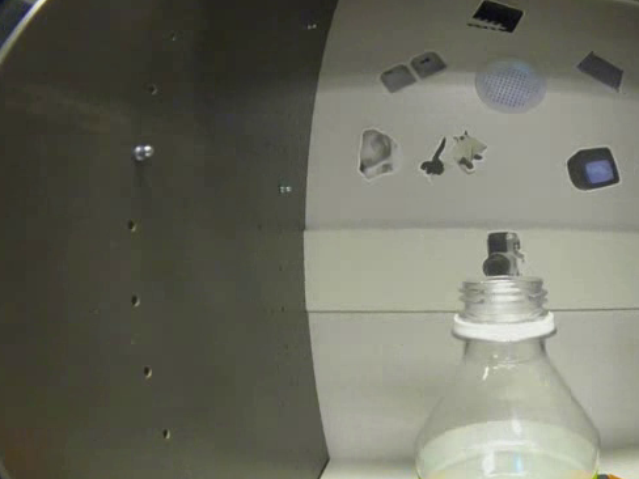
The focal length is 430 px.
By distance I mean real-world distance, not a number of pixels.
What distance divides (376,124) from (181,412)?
29.6 centimetres

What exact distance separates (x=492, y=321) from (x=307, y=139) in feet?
0.987

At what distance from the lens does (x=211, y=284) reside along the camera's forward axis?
22.7 cm

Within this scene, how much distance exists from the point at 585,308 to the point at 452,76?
266mm

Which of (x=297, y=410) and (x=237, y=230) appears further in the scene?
(x=297, y=410)

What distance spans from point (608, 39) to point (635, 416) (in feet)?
1.418

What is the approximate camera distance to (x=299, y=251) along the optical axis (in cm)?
35.6

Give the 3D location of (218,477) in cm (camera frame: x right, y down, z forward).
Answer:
(-7.0, 13.5, 19.2)

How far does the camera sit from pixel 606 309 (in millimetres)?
279

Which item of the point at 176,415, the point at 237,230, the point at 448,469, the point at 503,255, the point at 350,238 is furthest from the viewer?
the point at 350,238

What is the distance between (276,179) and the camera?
315 mm

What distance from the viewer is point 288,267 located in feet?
1.098

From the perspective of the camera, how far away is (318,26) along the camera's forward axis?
0.360 metres

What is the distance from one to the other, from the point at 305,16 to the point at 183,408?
33.7 cm

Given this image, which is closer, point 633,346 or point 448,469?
point 448,469

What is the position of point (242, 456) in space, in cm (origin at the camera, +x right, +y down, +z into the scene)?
(-5.9, 13.9, 22.2)

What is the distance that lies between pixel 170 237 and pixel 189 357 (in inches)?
2.55

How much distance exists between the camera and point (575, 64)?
1.027ft

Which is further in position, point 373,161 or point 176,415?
point 373,161

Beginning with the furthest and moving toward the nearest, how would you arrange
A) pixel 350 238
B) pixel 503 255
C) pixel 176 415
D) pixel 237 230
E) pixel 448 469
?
1. pixel 350 238
2. pixel 503 255
3. pixel 237 230
4. pixel 176 415
5. pixel 448 469

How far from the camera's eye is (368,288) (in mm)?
347

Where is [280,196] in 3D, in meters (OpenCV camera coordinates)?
(-0.031, -0.036, 0.323)

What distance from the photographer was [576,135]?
307mm
